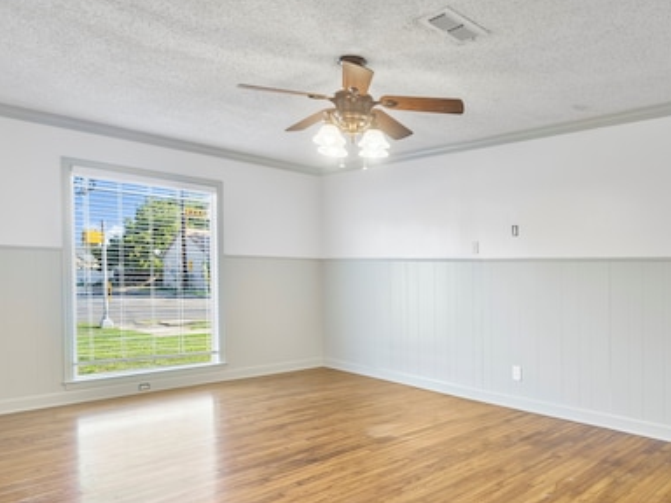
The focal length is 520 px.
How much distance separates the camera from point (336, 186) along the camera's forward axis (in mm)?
7053

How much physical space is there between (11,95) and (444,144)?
3780 millimetres

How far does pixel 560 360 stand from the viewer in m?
4.35

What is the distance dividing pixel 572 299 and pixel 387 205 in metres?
2.65

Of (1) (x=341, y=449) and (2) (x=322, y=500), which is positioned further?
(1) (x=341, y=449)

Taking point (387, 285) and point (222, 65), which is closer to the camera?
point (222, 65)

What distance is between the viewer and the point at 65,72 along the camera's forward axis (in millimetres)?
4074

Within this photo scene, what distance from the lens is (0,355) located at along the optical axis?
5.03m

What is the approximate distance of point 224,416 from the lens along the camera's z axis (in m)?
4.77

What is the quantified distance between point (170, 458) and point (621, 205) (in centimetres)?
395

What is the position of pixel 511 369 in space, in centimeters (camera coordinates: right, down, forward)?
(170, 114, 476)

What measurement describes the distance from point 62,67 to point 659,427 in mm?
5079

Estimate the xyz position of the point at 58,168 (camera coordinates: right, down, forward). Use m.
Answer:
(-2.52, -0.74, 5.39)

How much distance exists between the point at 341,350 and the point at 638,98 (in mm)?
4625

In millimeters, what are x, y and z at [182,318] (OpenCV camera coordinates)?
(-1657, 775, 6102)

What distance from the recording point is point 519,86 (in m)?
3.71

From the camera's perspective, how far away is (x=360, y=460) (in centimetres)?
352

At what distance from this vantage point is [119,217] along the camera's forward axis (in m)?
5.75

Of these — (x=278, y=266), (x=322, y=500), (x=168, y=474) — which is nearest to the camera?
(x=322, y=500)

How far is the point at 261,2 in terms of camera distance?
9.22 feet

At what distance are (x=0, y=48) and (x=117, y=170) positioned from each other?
6.61 ft

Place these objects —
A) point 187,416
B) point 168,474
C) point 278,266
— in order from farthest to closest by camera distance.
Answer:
point 278,266 → point 187,416 → point 168,474

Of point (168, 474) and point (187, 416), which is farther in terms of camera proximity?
point (187, 416)
